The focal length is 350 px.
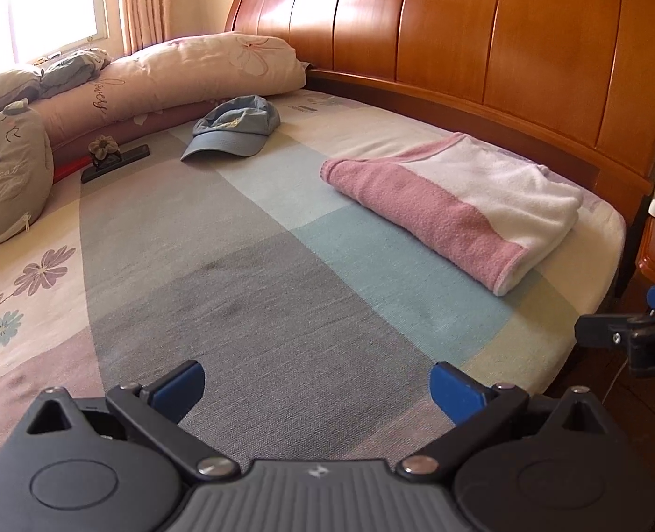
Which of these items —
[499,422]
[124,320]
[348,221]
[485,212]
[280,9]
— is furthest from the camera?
[280,9]

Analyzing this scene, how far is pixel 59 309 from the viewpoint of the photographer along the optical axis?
308mm

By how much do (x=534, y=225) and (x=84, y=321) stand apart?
0.49 metres

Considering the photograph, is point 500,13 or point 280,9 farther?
point 280,9

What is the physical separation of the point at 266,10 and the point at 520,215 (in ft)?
4.44

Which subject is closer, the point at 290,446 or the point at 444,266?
the point at 290,446

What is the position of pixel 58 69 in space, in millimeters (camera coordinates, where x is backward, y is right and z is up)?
(-557, -655, 499)

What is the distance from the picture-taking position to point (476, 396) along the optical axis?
0.328 feet

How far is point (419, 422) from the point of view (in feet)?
0.73

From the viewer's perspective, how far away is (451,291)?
0.32 meters

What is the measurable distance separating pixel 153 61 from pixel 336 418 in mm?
932

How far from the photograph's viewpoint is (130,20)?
158.0cm

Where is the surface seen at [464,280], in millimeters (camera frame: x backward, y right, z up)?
(-325, 135, -13)

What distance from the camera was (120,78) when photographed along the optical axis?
25.64 inches

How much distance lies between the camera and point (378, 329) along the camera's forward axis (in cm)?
28.7

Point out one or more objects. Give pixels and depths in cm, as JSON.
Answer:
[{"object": "blue cap", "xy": [233, 128], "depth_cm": 60.5}, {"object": "pillows", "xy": [173, 74], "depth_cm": 71.6}]

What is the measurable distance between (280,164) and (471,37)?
0.50 m

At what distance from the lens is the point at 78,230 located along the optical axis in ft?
1.42
